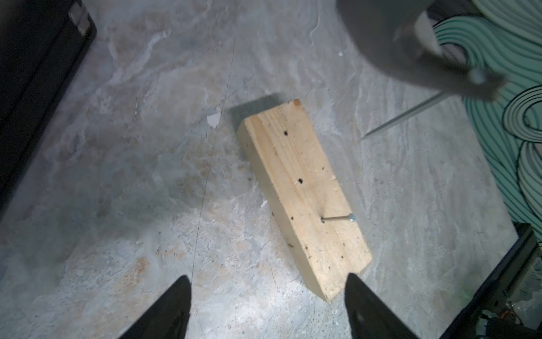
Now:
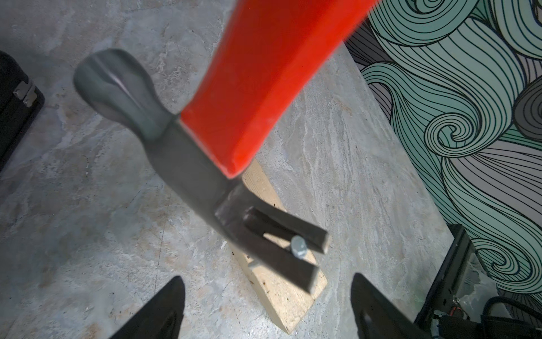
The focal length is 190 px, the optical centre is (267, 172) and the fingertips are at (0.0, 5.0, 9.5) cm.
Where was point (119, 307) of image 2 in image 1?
[165, 247]
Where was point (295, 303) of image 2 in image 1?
[336, 273]
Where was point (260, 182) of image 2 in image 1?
[309, 141]
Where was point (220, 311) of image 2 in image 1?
[257, 268]
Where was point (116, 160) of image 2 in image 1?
[163, 103]
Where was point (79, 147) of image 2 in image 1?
[129, 85]
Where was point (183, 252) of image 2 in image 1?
[224, 205]
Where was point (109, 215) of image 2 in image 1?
[156, 157]
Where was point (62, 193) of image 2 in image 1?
[114, 130]
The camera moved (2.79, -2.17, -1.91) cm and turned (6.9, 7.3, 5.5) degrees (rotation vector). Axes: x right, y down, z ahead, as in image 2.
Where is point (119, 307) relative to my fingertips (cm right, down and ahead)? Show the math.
Same point in image 1: (165, 247)
Lens distortion: small
With the camera's turn undone = (165, 247) rotated by (-6.9, -7.3, -5.5) degrees = (134, 295)
Parallax in x = 134 − 119 = 15 px
Pixels from centre = 134 − 267 = -133 px
Depth = (focal length × move right − pixels from centre × move ahead) ÷ parallax = (190 × 2.79 − (-133) × (-1.91)) ÷ 15 = (530.1 − 254.03) ÷ 15 = 276.07 ÷ 15 = 18.4 cm
Right of the camera ≈ -14.4 cm
Down from the camera ≈ 12.2 cm
From the fingertips = (right, down, depth) − fingertips = (-14.4, 12.2, 18.4) − (0.0, 5.0, 9.5) = (-14.4, 7.2, 8.9) cm
Is that point where the fingertips would close? no
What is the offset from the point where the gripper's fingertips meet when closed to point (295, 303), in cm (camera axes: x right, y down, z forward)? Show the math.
Same point in image 1: (336, 273)
Lens distortion: small
With the camera's turn undone = (336, 273) rotated by (-6.9, -7.3, -5.5) degrees = (324, 293)
Parallax in x = 324 − 295 = 29 px
Pixels from centre = 324 − 267 = 57 px
Depth = (focal length × move right − pixels from centre × move ahead) ÷ parallax = (190 × 2.79 − 57 × (-1.91)) ÷ 29 = (530.1 − (-108.87)) ÷ 29 = 638.97 ÷ 29 = 22.0 cm
Right of the camera ≈ 3.2 cm
Down from the camera ≈ 14.1 cm
From the fingertips = (right, down, depth) − fingertips = (3.2, 14.1, 22.0) − (0.0, 5.0, 9.5) = (3.2, 9.1, 12.5) cm
Is that point where the fingertips would close? no
